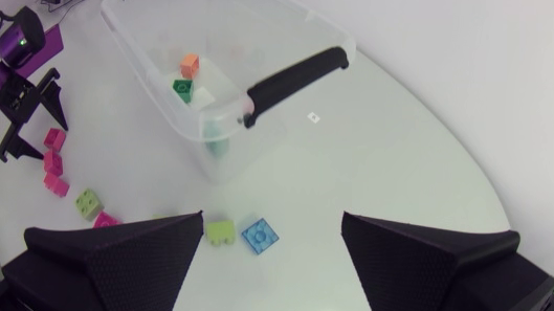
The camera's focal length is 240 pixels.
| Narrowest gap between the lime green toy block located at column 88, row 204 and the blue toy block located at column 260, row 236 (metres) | 0.19 |
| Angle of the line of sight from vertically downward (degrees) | 30 |
